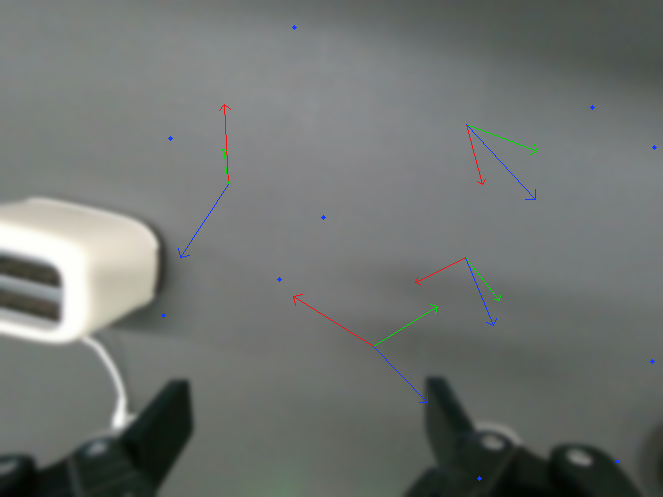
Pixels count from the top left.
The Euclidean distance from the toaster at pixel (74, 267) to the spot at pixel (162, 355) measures 24 centimetres.
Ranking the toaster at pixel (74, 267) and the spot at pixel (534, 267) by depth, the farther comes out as the spot at pixel (534, 267).
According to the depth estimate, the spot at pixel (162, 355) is 63 centimetres from the camera.
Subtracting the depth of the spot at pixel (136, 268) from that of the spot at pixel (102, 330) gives 11 centimetres.
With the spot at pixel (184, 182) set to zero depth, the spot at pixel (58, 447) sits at 13 centimetres.
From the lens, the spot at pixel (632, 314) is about 53 centimetres away.
